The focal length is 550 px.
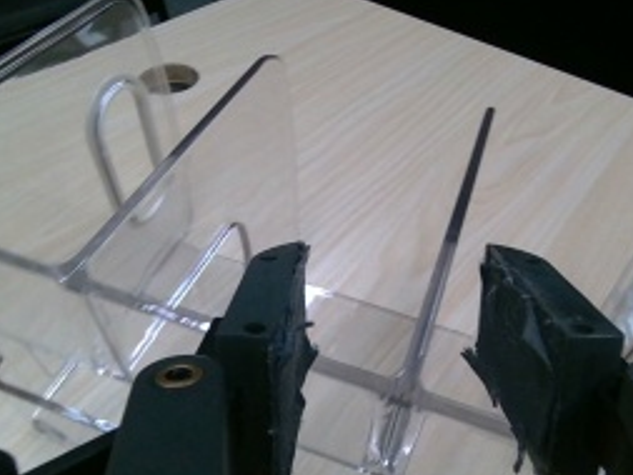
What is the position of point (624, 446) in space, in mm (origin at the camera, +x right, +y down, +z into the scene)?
(39, 26, 65)

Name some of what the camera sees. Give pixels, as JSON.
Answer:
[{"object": "thin clear divider", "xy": [446, 251]}]

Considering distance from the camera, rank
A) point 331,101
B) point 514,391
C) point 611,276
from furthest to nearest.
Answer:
1. point 331,101
2. point 611,276
3. point 514,391

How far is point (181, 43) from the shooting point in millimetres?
509

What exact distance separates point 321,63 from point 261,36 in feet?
0.247

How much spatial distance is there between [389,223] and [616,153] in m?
0.199

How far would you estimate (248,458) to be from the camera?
0.247 feet

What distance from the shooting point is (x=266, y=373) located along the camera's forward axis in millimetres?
72

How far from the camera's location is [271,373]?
0.073 metres

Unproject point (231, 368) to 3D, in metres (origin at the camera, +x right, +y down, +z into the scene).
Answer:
(-0.011, 0.018, 0.073)

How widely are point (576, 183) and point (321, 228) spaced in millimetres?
188

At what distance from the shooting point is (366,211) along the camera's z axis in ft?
1.161

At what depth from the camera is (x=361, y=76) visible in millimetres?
476

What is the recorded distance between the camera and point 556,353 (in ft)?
0.236

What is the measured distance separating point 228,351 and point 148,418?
15mm

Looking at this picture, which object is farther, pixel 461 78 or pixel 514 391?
pixel 461 78

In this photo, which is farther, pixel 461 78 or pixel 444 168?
pixel 461 78

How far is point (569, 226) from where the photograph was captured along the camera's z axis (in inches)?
13.62
